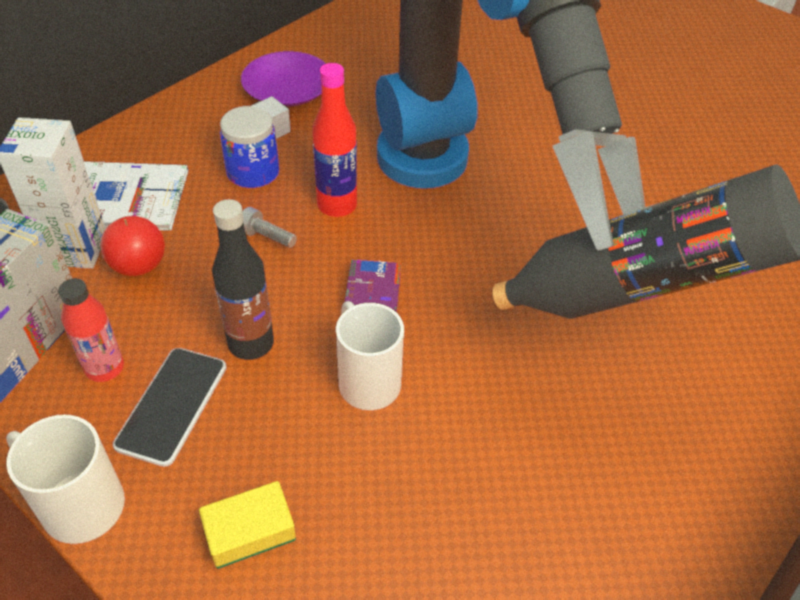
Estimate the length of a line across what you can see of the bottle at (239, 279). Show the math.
Physical span ≈ 5.7 cm
Edge pixels: (214, 284), (264, 275)
Span in the image = sqrt((264 - 214)^2 + (284 - 275)^2) = 51 px
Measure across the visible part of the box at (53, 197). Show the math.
Physical span ≈ 20.6 cm
Edge pixels: (27, 119), (76, 266)
Span in the image = sqrt((76 - 27)^2 + (266 - 119)^2) = 155 px
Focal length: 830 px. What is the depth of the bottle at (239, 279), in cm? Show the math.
Depth = focal length * physical span / span in the image = 830 * 5.7 / 51 = 92.8 cm
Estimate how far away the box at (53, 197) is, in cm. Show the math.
Depth = focal length * physical span / span in the image = 830 * 20.6 / 155 = 110.3 cm
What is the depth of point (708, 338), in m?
1.088
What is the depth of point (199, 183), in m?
1.258
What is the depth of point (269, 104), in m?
1.320
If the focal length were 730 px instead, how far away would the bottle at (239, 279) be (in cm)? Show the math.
Depth = focal length * physical span / span in the image = 730 * 5.7 / 51 = 81.6 cm
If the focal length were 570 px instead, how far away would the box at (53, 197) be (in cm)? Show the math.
Depth = focal length * physical span / span in the image = 570 * 20.6 / 155 = 75.8 cm
